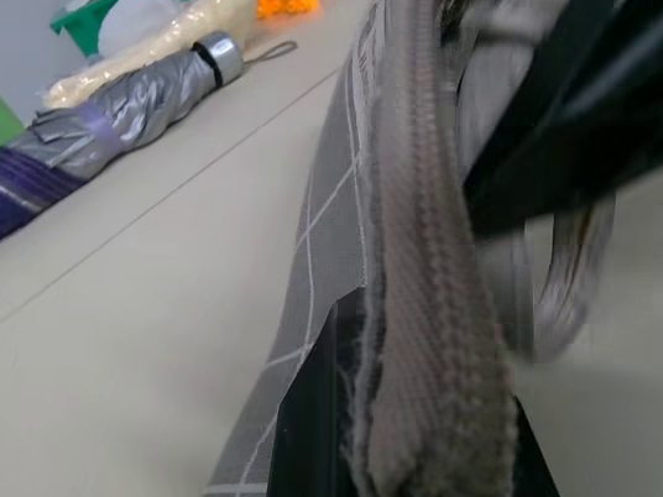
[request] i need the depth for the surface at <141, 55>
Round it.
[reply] 0.38 m
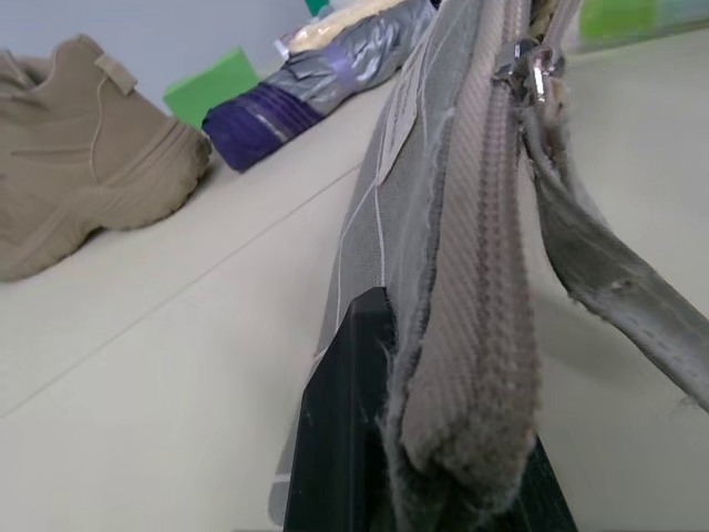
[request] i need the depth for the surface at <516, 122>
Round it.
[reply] 0.07 m
